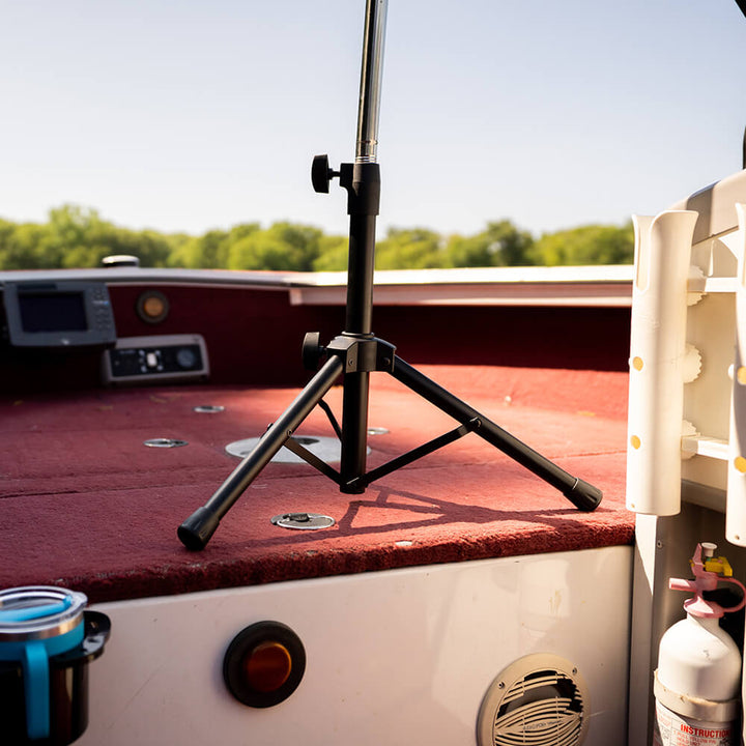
Which one's nearer, the white plastic rod holder at 658,362 or the tripod collar clamp? Reply in plain English.
The white plastic rod holder, by the look of it.

Which one's nearer, the tripod leg at 500,437 or the surface at 650,319? Reply in plain English.
The surface at 650,319, by the look of it.

Which one's nearer, the surface at 742,380 or the round deck fitting at 303,521? Reply in plain English.
The surface at 742,380, by the look of it.

Could you check if the tripod rubber foot at 198,528 is closer to the camera than 2.8 feet?
no

what depth is the surface at 695,346 at
Reply in plain English.
I'd say 4.6 feet.

The surface at 650,348 is how far from the camera? Reply in plain English.
Approximately 4.5 feet.

Q: distance between the round deck fitting at 303,521 and the tripod rubber foot at 198,528? Reply in plain English.
I'd say 0.6 feet.

The white plastic rod holder at 658,362 is how far from the tripod collar clamp at 363,352? Reply in plain English.
approx 1.3 feet

